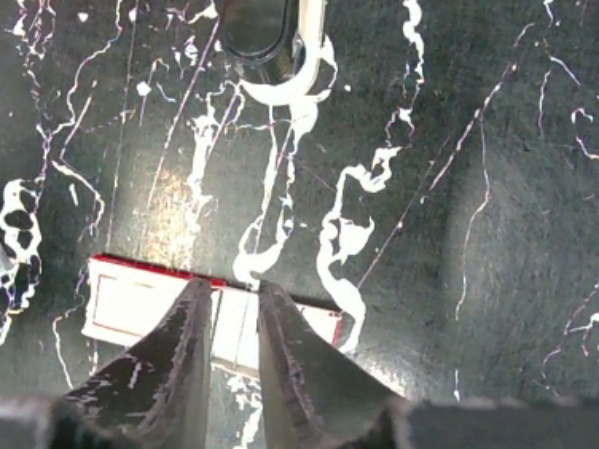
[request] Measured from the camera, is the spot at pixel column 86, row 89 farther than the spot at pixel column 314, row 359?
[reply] yes
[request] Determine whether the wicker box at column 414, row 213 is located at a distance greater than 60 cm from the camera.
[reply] not in view
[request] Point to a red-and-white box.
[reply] column 129, row 303
